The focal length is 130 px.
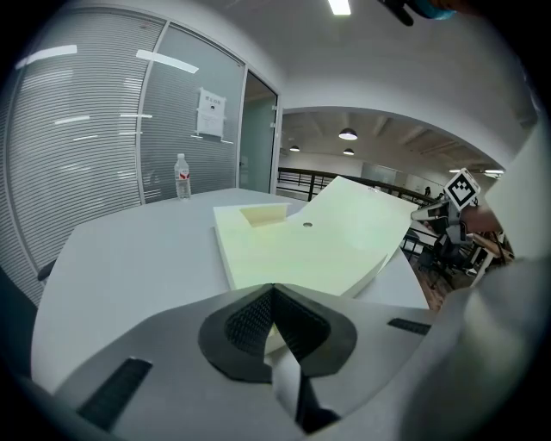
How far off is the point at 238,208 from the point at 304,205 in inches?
16.08

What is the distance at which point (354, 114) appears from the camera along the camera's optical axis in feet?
9.061

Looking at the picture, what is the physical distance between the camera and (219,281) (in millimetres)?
176

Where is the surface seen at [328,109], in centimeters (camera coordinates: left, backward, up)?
(-93.3, -169.0, 189.6)

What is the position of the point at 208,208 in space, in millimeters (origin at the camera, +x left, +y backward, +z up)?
(258, -487, 55)

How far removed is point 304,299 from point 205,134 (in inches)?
59.40

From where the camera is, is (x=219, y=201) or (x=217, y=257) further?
(x=219, y=201)

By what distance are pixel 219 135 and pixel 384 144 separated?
4903 millimetres

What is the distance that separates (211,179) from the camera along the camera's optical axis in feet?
4.272

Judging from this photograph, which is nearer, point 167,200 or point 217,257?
point 217,257

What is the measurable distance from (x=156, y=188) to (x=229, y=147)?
35.90 inches

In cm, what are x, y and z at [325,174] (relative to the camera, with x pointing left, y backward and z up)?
(-94.2, -215.2, 84.9)

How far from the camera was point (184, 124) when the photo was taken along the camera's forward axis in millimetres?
850

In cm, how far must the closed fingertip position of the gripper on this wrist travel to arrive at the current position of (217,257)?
16.1

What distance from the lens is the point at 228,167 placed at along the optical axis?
145.4 centimetres

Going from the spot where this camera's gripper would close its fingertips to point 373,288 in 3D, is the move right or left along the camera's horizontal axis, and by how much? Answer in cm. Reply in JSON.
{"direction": "right", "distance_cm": 16.2}

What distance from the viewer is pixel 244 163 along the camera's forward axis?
200.7 cm

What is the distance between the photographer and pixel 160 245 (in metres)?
0.228

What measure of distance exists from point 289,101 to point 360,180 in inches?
74.98

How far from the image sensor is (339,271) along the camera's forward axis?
0.142 metres

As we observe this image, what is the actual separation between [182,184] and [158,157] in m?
0.648

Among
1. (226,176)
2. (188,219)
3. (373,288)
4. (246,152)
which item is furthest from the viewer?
(246,152)

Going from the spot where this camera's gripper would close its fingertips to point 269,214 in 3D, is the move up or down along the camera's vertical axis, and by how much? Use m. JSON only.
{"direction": "up", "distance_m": 0.073}

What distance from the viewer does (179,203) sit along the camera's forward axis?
51.3 cm

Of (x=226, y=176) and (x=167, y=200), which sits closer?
(x=167, y=200)

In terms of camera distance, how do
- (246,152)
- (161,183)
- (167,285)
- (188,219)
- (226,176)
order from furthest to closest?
(246,152)
(226,176)
(161,183)
(188,219)
(167,285)

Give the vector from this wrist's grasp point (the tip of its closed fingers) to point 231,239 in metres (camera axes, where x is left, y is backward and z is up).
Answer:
(0.071, -0.080, 0.027)
